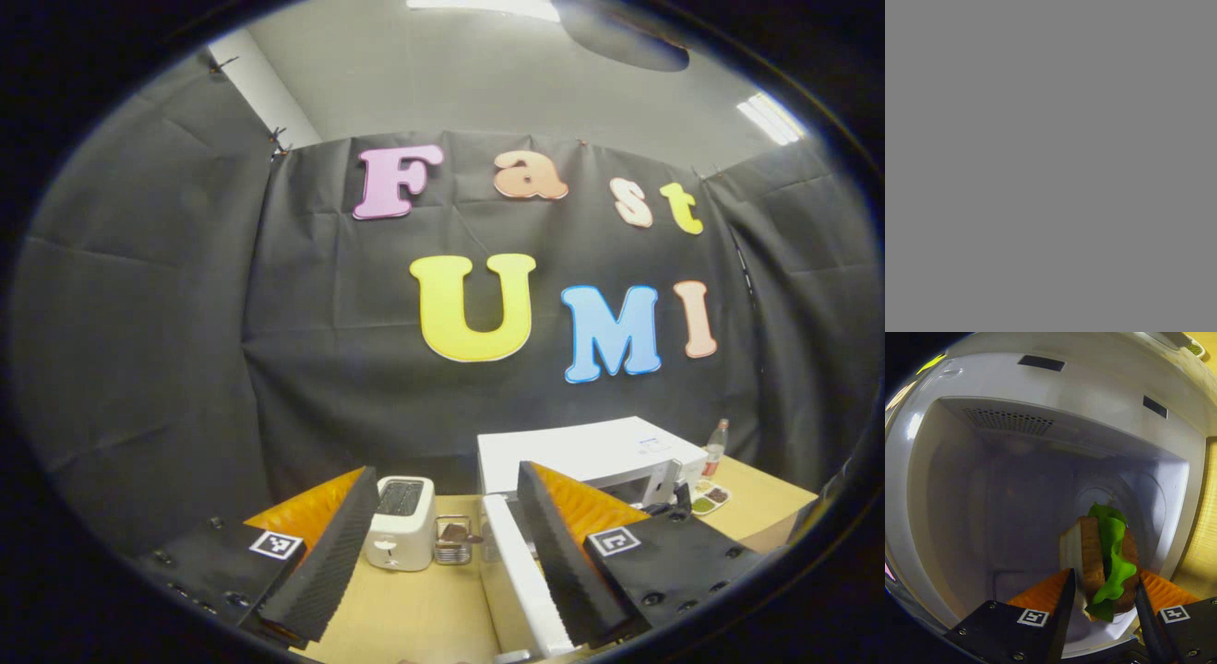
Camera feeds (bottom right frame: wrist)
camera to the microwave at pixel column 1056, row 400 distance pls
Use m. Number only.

0.06

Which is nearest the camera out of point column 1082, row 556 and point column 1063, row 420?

point column 1063, row 420

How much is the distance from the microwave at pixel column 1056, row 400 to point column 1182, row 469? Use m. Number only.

0.11

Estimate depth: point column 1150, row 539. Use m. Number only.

0.13

